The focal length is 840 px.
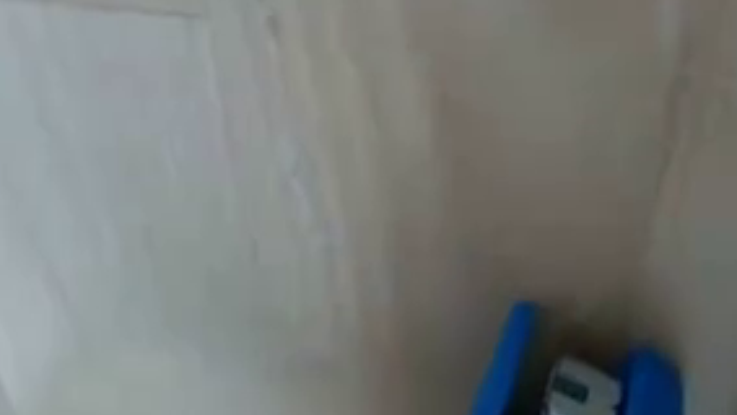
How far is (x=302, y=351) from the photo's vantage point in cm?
10.4

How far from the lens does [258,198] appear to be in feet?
0.308

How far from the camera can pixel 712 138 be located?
0.074 meters

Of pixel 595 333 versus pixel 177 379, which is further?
pixel 177 379

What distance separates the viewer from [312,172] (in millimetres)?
90

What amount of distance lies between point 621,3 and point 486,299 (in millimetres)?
35

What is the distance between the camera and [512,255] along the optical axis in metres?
0.088

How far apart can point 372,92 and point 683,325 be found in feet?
0.131

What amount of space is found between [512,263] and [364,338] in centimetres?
2.2

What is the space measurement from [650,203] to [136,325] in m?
0.064

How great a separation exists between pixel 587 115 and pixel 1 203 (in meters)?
0.070

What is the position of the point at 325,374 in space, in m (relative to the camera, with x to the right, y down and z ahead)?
(-0.005, 0.021, 0.105)

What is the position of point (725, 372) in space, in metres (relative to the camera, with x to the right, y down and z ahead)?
(0.039, 0.018, 0.087)

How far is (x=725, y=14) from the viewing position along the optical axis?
0.069 m

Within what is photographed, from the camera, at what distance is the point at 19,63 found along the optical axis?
0.308ft

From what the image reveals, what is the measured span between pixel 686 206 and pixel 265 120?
4.2 centimetres

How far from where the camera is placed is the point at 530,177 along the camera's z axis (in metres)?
0.082

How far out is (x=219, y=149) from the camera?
9.2 cm

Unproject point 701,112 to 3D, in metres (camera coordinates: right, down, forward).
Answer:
(0.030, -0.008, 0.073)

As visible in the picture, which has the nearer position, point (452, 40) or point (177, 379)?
point (452, 40)
